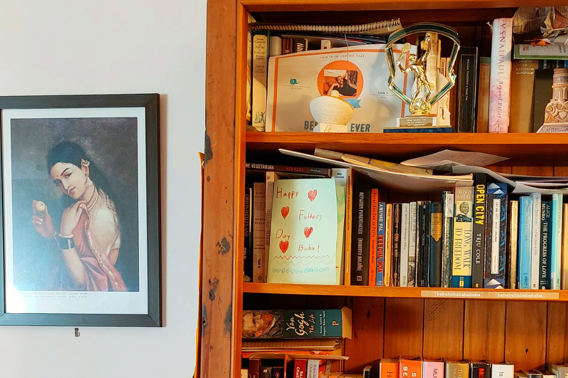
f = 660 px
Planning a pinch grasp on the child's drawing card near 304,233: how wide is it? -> 0.12 meters
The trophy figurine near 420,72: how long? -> 0.19 meters
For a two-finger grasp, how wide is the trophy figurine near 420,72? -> 0.12 meters
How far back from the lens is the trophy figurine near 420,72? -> 1.22 meters
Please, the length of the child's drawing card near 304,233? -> 0.19 meters
